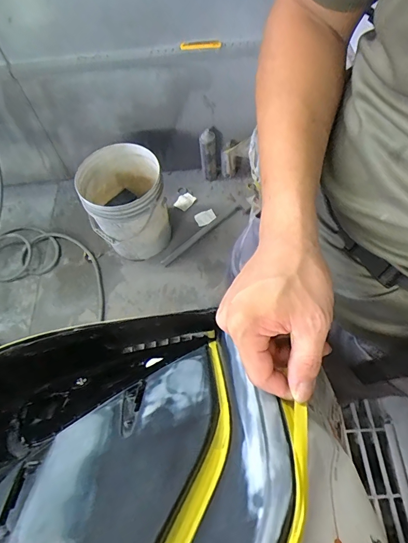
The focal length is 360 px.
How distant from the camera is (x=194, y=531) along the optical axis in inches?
9.30

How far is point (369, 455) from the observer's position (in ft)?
3.674

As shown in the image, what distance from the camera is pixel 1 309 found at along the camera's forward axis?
4.443 ft

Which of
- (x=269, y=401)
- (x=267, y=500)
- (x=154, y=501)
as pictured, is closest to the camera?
(x=267, y=500)

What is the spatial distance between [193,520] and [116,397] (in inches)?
5.51

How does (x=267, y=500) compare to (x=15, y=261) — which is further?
(x=15, y=261)

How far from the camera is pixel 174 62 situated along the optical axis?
1220 millimetres

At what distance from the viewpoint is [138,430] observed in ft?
0.987

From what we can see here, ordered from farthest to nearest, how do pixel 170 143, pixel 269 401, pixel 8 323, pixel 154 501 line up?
pixel 170 143 > pixel 8 323 > pixel 269 401 > pixel 154 501

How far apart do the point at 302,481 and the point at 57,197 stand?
5.242ft

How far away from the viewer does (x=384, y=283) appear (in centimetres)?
34.2

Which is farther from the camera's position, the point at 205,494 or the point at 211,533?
the point at 205,494

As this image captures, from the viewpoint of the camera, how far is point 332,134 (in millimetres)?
344

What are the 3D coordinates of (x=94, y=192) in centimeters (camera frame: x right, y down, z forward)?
(-40.4, -29.3, 133.0)

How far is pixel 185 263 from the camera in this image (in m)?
1.442

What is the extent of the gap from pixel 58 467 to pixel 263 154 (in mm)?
303

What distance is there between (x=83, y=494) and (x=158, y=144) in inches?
56.00

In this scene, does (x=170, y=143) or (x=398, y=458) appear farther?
(x=170, y=143)

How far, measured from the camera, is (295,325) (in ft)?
0.845

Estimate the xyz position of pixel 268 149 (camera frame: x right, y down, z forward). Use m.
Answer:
(0.057, -0.108, 0.319)

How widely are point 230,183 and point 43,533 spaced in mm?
1525

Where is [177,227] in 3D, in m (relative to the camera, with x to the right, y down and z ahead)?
(-0.113, -0.188, 1.518)

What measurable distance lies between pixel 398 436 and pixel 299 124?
1084 millimetres
